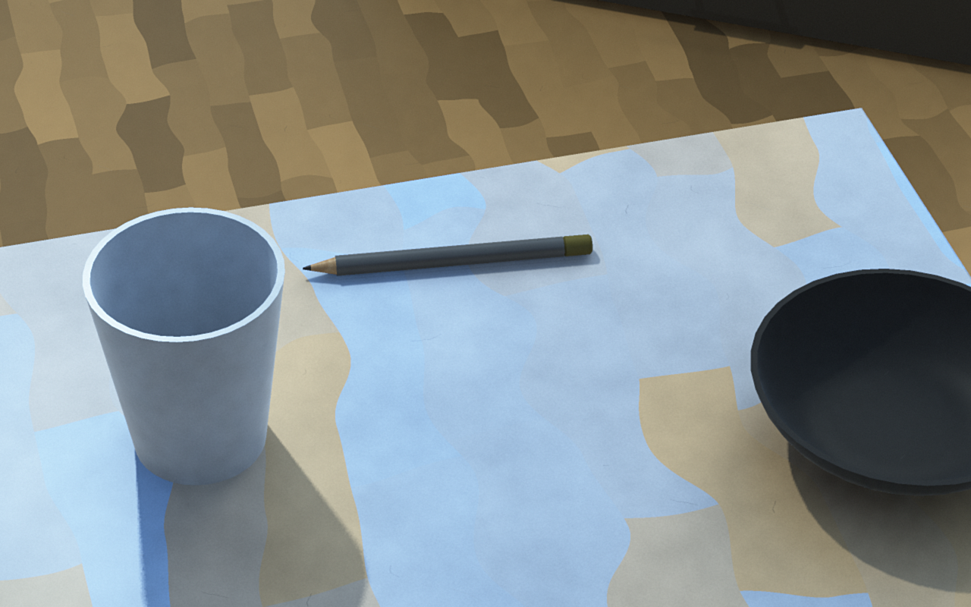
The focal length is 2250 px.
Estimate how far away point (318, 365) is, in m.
1.039
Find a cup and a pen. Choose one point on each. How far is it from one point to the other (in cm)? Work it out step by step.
Cup: at (195, 380), depth ~ 92.7 cm
Pen: at (454, 255), depth ~ 108.4 cm
Offset in the image plane ~ 11.8 cm
Depth offset = 108.4 - 92.7 = 15.7 cm
Total distance = sqrt(offset in the image plane**2 + depth offset**2) = sqrt(11.8**2 + 15.7**2) = 19.6 cm
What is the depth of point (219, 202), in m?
2.084
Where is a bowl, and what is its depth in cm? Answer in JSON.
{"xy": [873, 378], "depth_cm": 103.3}
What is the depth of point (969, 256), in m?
2.046
